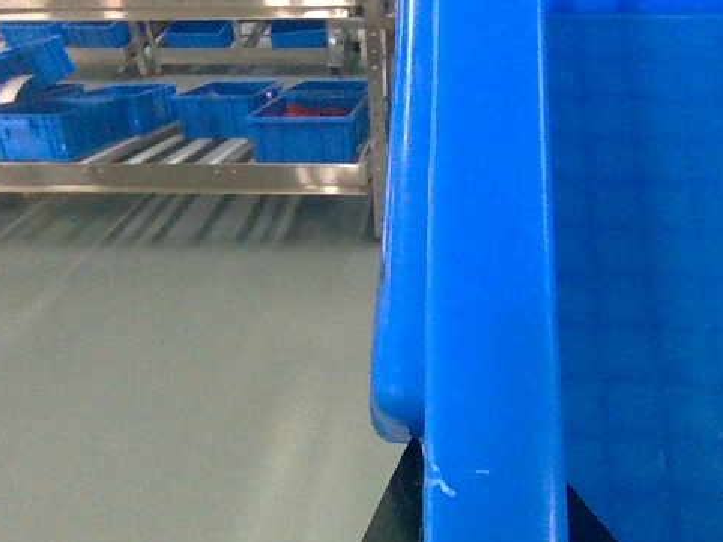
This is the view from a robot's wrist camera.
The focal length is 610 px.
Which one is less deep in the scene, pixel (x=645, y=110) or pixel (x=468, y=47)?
pixel (x=468, y=47)
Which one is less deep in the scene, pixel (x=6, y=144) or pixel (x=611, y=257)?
pixel (x=611, y=257)
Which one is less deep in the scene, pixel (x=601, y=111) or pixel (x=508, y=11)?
pixel (x=508, y=11)
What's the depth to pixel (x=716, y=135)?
around 24.9 cm
